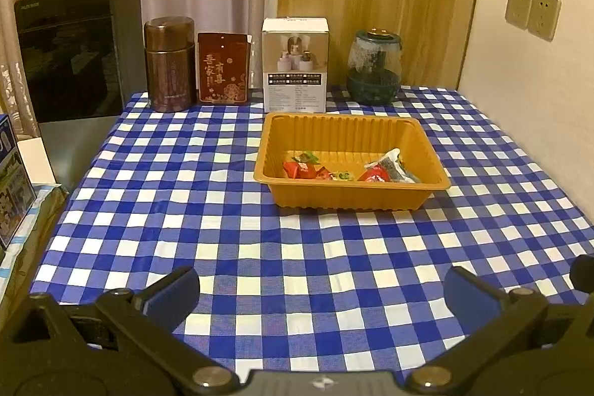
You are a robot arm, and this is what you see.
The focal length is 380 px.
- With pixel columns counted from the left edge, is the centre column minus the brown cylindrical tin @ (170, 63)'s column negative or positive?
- positive
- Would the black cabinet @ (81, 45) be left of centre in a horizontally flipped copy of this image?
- no
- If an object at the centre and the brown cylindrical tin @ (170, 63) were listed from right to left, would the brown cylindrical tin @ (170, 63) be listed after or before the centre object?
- after
